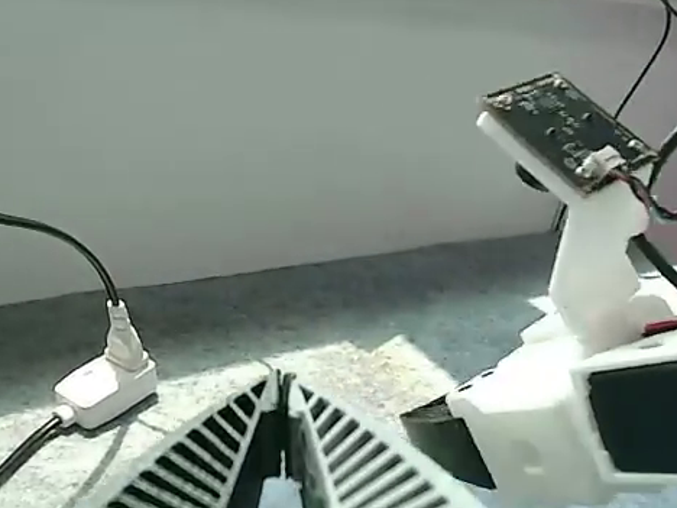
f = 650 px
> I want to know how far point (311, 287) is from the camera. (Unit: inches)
Roughly 20.0 in.
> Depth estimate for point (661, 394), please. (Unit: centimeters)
I'd say 15.8 cm.
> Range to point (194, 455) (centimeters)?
The depth is 9.9 cm.
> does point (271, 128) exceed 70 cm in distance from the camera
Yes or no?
no
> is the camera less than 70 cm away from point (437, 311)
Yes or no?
yes
